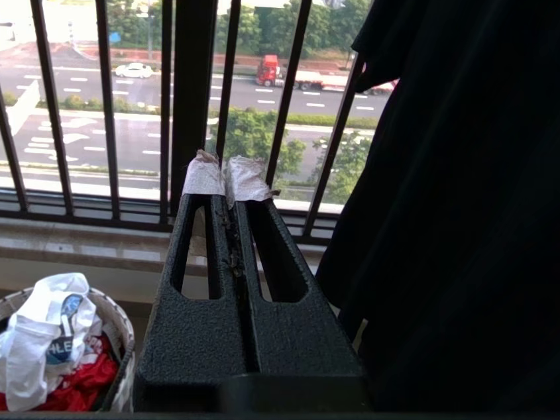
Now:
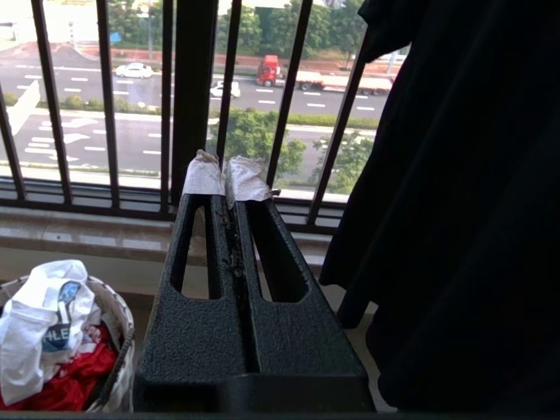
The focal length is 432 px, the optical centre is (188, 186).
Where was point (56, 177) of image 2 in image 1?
[58, 188]
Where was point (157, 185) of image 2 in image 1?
[156, 196]
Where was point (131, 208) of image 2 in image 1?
[131, 219]
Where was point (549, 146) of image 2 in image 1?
[519, 187]
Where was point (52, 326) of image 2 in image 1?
[56, 340]
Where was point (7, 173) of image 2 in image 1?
[10, 184]
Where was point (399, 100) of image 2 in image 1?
[386, 131]
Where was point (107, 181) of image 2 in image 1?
[107, 192]
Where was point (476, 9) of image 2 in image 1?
[455, 53]
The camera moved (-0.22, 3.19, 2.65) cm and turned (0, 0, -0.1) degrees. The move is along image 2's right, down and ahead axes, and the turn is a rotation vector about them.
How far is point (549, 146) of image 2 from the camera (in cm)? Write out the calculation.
In image 1: (519, 187)
Lens distortion: small
With the camera's turn undone = (519, 187) rotated by (0, 0, 0.1) degrees = (519, 188)
Shift in y = 188 − 146 = 42 px
Pixels from centre = 188 − 186 = 2 px
Depth = (focal length × move down − pixels from centre × move ahead) ÷ shift = (432 × 3.19 − 2 × 2.65) ÷ 42 = (1378.08 − 5.3) ÷ 42 = 1372.78 ÷ 42 = 32.7 cm
